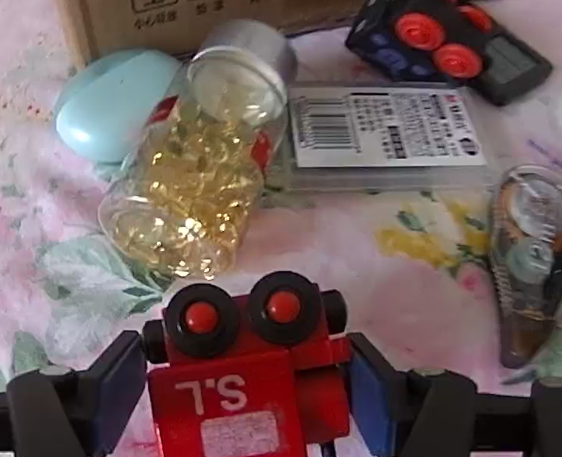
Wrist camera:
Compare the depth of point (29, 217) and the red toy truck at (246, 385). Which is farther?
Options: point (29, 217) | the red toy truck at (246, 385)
point (29, 217)
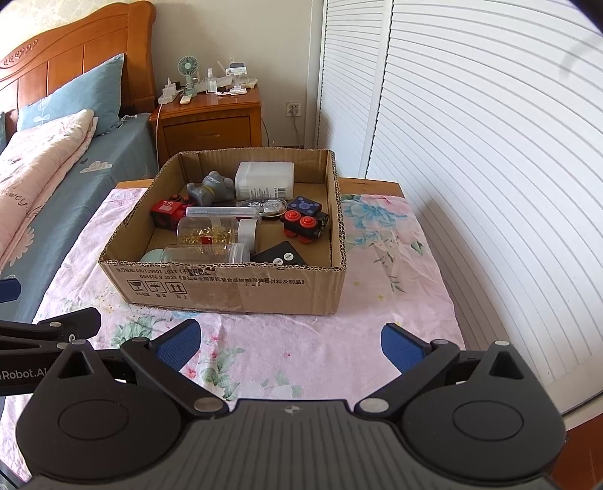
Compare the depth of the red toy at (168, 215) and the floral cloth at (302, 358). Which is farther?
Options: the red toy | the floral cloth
the red toy
